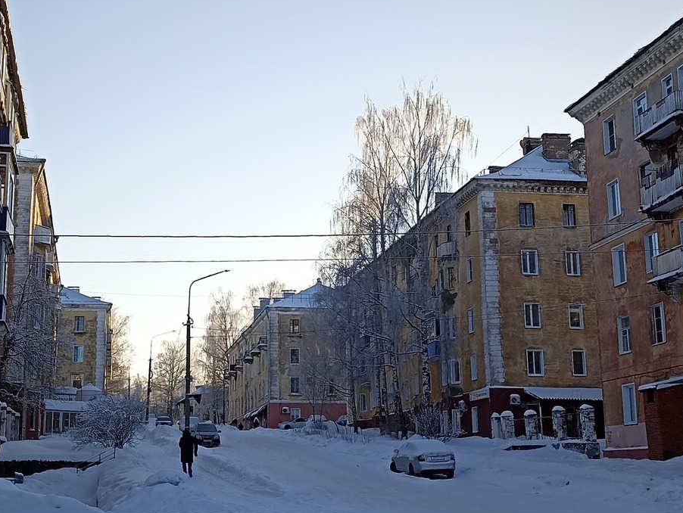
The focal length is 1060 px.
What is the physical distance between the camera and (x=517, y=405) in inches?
2241

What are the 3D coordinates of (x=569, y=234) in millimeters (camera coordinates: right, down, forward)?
(12629, -1217, 60040)

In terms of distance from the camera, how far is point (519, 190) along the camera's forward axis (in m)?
59.9

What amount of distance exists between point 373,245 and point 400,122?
641cm

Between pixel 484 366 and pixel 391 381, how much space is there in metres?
17.8

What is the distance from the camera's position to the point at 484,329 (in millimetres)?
57939

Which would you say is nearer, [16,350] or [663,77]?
[663,77]

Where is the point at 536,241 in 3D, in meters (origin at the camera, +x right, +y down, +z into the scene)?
(10.68, -0.83, 59.35)

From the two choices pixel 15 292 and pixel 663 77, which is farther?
pixel 15 292

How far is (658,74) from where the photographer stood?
41.2m

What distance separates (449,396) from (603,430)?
1189cm

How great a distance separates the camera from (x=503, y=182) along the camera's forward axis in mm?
59473

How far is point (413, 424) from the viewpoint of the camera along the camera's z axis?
51925mm

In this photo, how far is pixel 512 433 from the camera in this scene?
165 feet

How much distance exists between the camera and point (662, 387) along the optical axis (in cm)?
3920

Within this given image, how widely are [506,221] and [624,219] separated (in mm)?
16285

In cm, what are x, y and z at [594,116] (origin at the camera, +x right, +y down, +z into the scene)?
(1082, -601, 4630)

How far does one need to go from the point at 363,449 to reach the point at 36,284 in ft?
60.1

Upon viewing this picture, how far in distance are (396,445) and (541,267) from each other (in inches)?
684

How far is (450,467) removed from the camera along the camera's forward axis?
36.2m
